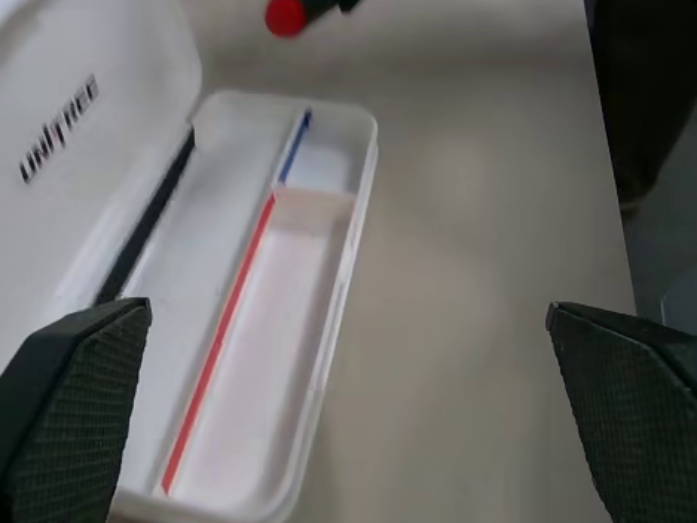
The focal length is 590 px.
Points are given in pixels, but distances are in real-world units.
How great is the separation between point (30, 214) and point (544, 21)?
0.296m

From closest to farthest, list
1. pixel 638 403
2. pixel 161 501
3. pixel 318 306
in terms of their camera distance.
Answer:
pixel 638 403 → pixel 161 501 → pixel 318 306

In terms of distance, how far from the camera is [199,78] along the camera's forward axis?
273 mm

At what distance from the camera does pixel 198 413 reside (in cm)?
18.2

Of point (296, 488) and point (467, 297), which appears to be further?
point (467, 297)

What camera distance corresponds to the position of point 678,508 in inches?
2.72

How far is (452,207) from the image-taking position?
0.801 feet

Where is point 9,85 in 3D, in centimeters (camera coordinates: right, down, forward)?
(-10.0, -5.2, 16.6)

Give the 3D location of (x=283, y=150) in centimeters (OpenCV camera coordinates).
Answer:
(-2.9, -4.9, 26.2)

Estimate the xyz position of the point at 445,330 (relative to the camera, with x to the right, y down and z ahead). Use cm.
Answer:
(3.3, 2.4, 20.6)

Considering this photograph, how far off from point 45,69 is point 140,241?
6.9cm

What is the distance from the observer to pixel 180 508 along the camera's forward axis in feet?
0.509

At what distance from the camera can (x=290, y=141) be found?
10.18 inches

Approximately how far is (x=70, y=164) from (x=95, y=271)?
0.038m

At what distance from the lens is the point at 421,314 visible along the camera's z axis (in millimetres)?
210

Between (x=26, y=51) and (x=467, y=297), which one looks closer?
(x=26, y=51)

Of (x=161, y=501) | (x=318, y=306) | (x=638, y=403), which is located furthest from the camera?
(x=318, y=306)

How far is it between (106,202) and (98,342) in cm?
15.6

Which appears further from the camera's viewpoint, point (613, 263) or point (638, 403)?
point (613, 263)

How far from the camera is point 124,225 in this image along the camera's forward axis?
0.219 metres

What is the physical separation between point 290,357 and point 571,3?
0.965 feet

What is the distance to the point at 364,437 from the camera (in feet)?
0.592
